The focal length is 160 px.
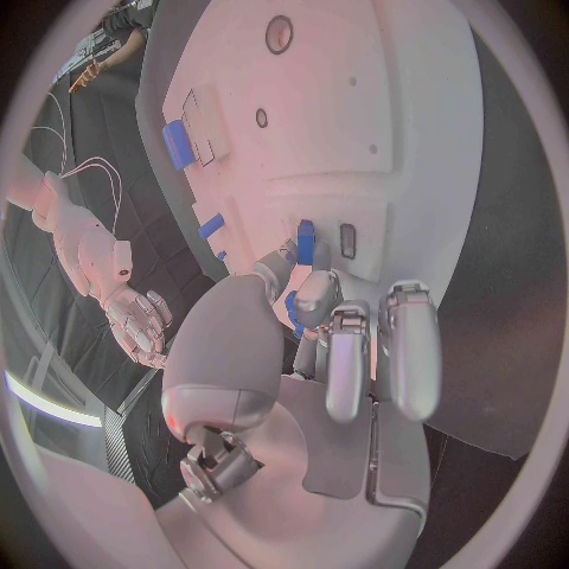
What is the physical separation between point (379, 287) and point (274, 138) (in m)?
0.128

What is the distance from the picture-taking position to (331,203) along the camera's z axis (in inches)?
4.21

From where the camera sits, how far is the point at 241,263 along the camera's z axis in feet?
0.876

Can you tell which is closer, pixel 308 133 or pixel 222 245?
pixel 308 133

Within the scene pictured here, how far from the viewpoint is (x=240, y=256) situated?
0.254 m

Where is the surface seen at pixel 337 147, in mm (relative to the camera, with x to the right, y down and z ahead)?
(30, -66, 81)

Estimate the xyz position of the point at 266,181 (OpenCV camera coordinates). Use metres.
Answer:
(-0.020, -0.079, 0.142)

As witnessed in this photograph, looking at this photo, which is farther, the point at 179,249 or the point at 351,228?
the point at 179,249

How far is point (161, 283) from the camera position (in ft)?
3.056

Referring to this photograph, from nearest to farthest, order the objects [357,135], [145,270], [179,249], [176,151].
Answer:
[357,135] < [176,151] < [145,270] < [179,249]

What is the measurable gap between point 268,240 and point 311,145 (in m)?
0.114

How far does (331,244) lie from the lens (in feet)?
0.419

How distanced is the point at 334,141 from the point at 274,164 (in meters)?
0.055

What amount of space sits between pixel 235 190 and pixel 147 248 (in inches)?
39.53

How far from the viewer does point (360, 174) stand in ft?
0.285

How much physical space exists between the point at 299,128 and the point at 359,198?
0.178 feet

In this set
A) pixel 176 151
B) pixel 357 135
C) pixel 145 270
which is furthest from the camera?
pixel 145 270

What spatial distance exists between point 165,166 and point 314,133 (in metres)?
0.447

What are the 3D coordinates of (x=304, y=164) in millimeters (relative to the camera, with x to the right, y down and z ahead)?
(12, -68, 102)

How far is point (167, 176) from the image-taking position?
1.096 ft

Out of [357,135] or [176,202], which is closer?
[357,135]

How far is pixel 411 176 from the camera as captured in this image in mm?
66

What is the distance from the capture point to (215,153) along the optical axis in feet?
0.451
